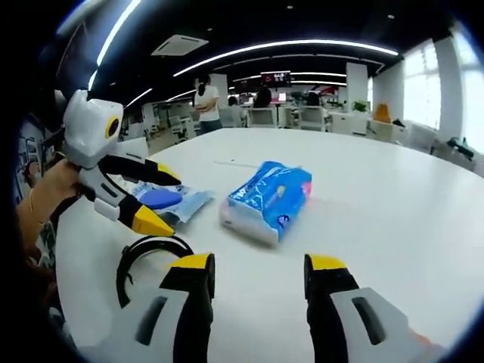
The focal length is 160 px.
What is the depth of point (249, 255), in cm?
18.3
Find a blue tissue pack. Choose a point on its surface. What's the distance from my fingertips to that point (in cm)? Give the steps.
Where the fingertips would meet: at (270, 249), depth ≈ 12.8 cm
Blue tissue pack: at (261, 208), depth ≈ 18.1 cm
Forward = object depth - fingertip depth = 18.1 - 12.8 = 5.3 cm
Right of the fingertips ≈ -0.7 cm
Down from the fingertips ≈ -2.8 cm
Straight-line distance = sqrt(forward^2 + right^2 + down^2) = sqrt(5.3^2 + (-0.7)^2 + (-2.8)^2) = 6.0 cm
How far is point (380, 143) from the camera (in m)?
0.661
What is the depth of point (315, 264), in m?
0.090
